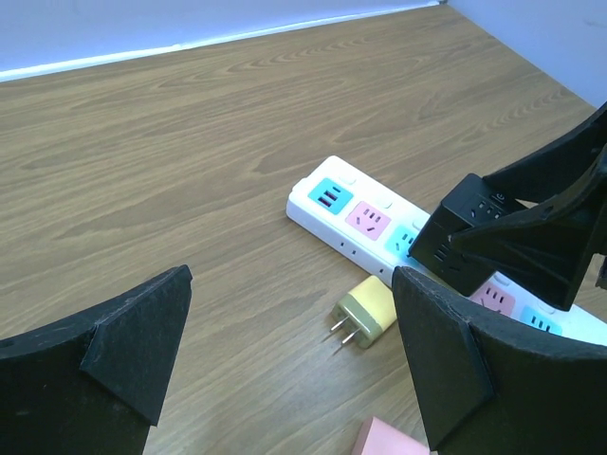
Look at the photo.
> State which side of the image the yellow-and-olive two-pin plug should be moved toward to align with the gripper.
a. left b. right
a.
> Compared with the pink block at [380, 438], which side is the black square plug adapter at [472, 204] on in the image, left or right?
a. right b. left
a.
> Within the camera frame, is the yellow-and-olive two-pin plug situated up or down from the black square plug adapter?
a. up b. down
b.
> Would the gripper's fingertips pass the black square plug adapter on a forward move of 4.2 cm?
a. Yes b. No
b.
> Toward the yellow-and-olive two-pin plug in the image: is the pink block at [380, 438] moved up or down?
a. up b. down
a.
